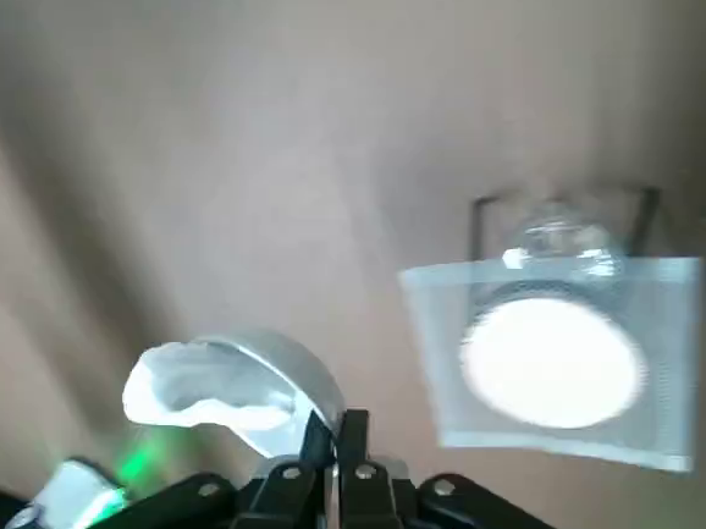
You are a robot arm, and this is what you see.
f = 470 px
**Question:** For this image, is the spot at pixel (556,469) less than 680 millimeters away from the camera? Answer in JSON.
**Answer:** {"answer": true}

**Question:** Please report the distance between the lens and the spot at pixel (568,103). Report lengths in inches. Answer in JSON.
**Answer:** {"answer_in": 11.3}

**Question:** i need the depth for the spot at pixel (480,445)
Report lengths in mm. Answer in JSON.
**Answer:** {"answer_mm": 273}

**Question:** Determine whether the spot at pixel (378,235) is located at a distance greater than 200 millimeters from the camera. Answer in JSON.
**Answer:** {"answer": true}

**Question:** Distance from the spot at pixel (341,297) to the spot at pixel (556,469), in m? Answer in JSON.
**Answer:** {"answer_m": 0.263}

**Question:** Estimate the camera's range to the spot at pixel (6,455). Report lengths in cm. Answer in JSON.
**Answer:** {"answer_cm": 107.8}

